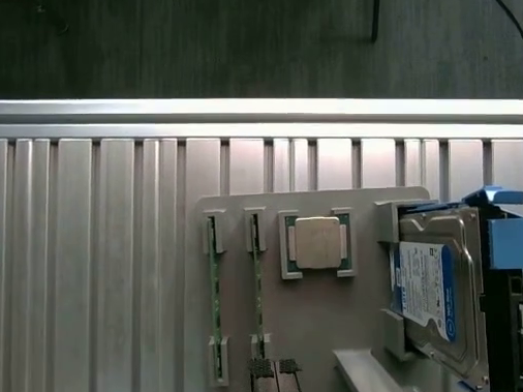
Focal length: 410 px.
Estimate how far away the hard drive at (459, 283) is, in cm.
23.9
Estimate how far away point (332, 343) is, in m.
0.36
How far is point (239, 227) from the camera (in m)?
0.36
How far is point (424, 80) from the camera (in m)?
1.23
